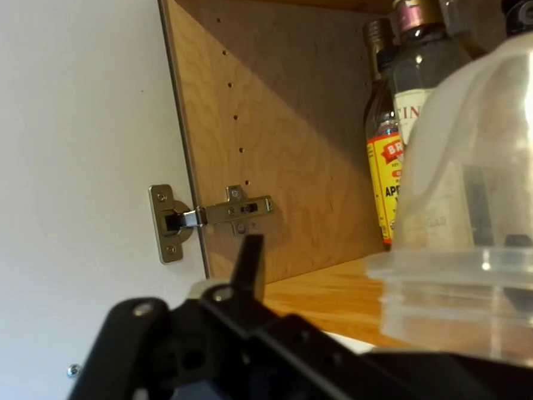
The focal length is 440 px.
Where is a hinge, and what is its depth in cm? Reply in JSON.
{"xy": [175, 219], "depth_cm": 37.3}
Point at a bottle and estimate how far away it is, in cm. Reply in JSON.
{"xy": [528, 16], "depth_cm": 33.3}
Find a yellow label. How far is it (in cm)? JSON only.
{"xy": [385, 144], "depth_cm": 35.9}
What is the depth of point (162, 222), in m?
0.363
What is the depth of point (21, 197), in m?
0.297
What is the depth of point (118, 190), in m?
0.343
